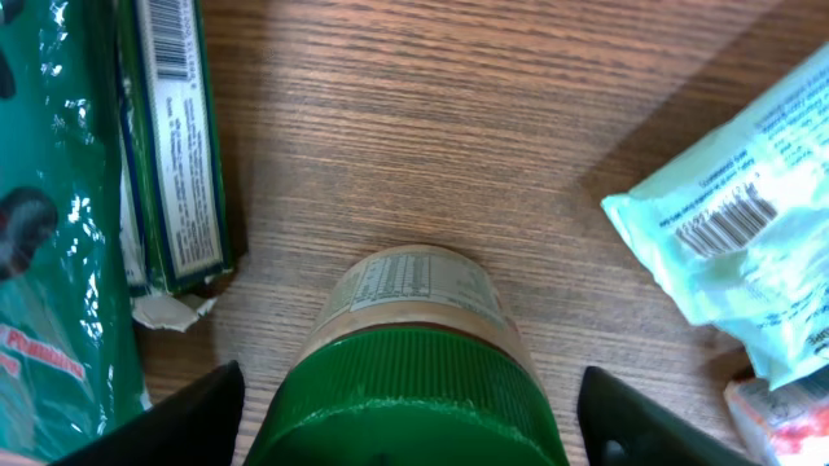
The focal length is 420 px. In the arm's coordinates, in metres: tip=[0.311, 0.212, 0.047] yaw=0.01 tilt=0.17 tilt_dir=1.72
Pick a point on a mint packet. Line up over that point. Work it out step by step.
Mint packet: at (720, 221)
Going straight down, the gripper lands at: (414, 287)
Error right in the picture ≈ 0.084 m
Error up in the picture ≈ 0.031 m
Picture right, in the arm's axes = (cos(yaw), sin(yaw)) = (cos(0.01), sin(0.01)) = (1.000, 0.010)
Picture up, in the arm's axes = (-sin(yaw), cos(yaw)) = (-0.010, 1.000)
Move = error right * picture right + error up * picture up = 0.084 * (1.000, 0.010) + 0.031 * (-0.010, 1.000) = (0.084, 0.032) m
Target = tip + move = (0.311, 0.212) + (0.084, 0.032) = (0.395, 0.244) m
Length of the move = sqrt(0.084^2 + 0.032^2) = 0.090 m
Lined up before the move (within 0.02 m)? 0.090 >= 0.02, so no
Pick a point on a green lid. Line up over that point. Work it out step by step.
Green lid: at (407, 395)
Going straight down, the gripper lands at: (414, 287)
Error right in the picture ≈ 0.000 m
Error up in the picture ≈ 0.016 m, after correcting for the viewing angle (in raw pixels, the point is below the landing spot)
Picture right, in the arm's axes = (cos(yaw), sin(yaw)) = (cos(0.01), sin(0.01)) = (1.000, 0.010)
Picture up, in the arm's axes = (-sin(yaw), cos(yaw)) = (-0.010, 1.000)
Move = error right * picture right + error up * picture up = 0.000 * (1.000, 0.010) + 0.016 * (-0.010, 1.000) = (0.000, 0.016) m
Target = tip + move = (0.311, 0.212) + (0.000, 0.016) = (0.311, 0.228) m
Length of the move = sqrt(0.000^2 + 0.016^2) = 0.016 m
Lined up before the move (within 0.02 m)? 0.016 < 0.02, so yes
